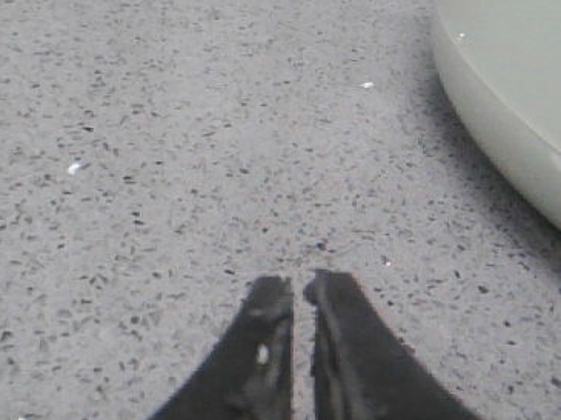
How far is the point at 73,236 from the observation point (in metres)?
0.189

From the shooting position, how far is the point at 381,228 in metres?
0.220

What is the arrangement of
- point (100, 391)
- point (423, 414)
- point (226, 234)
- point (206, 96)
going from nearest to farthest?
point (423, 414), point (100, 391), point (226, 234), point (206, 96)

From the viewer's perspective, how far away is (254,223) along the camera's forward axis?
20.9 cm

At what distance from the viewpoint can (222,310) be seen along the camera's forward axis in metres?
0.183

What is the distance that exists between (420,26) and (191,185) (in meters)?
0.167

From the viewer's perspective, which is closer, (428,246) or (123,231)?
(123,231)

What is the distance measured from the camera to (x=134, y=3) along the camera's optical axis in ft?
0.944

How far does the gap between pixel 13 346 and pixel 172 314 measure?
0.035 m

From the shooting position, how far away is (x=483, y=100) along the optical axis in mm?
213

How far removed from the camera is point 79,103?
0.231 meters

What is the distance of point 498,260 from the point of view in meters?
0.221

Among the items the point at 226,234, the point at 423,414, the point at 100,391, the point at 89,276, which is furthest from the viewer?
the point at 226,234

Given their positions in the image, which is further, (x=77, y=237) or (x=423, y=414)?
(x=77, y=237)

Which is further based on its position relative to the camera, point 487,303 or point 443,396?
point 487,303

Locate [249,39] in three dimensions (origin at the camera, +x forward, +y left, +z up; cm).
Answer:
(28.8, 1.2, 6.6)

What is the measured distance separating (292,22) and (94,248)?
0.157 metres

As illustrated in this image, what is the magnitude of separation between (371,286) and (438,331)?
2.0cm

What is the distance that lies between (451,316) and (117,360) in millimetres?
86

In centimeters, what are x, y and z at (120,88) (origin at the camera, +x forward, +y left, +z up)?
(24.2, 5.1, 3.9)

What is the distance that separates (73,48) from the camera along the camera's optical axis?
25.3 centimetres

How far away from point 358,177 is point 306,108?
3.8cm

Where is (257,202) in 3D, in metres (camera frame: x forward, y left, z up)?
(0.216, 0.007, 0.002)
